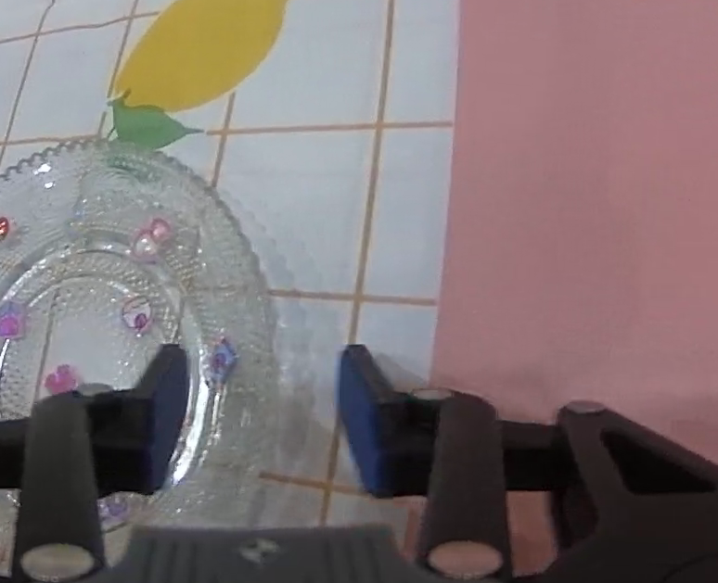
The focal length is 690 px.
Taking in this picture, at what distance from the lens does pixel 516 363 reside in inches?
6.21

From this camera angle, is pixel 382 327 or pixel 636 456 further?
pixel 382 327

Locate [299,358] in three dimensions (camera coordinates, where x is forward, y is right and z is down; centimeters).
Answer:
(17.4, -1.5, 1.7)

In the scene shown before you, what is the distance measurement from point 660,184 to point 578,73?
37 mm

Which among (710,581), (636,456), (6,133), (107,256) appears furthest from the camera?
(6,133)

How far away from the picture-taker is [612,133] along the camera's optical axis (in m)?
0.162

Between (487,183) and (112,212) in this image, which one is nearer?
(487,183)

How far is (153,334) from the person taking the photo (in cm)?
18.6

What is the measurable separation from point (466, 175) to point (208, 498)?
10.3 cm

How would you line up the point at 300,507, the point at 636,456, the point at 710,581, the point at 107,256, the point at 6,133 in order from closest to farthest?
the point at 710,581 → the point at 636,456 → the point at 300,507 → the point at 107,256 → the point at 6,133

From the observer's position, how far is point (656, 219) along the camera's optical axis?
0.155m

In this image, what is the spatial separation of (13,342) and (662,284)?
185 millimetres

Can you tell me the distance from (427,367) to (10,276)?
5.32 inches

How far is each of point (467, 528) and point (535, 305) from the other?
9.8 cm

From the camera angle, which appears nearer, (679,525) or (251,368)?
(679,525)

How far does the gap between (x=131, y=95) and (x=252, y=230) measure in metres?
0.071

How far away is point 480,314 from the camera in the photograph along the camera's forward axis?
163 millimetres

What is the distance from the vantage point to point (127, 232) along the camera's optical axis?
19.6cm

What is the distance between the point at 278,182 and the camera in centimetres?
18.8

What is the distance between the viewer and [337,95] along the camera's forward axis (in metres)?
0.189

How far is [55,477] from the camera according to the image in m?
0.071

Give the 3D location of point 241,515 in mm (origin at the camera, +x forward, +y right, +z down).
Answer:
(168, -28, 57)

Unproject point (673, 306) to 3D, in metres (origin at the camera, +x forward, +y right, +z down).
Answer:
(0.149, 0.073, 0.005)
